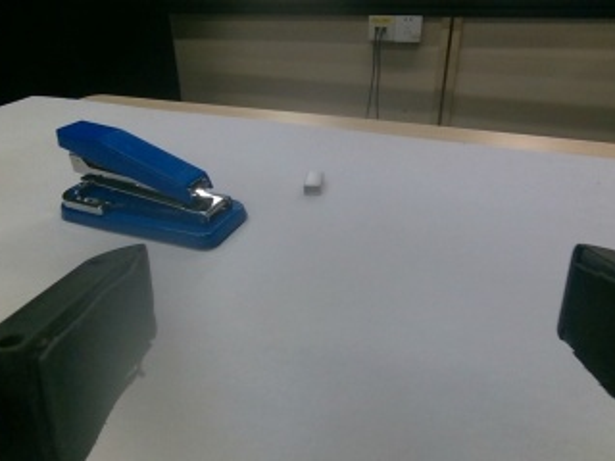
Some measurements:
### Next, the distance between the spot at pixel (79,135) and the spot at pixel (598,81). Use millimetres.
~1457 millimetres

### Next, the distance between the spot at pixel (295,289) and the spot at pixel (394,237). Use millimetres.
~77 millimetres

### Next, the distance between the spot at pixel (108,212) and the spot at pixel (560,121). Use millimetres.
~1449 millimetres

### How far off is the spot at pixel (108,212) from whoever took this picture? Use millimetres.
~284 millimetres

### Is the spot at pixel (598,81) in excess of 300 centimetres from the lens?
No

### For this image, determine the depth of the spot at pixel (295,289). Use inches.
~8.8 inches

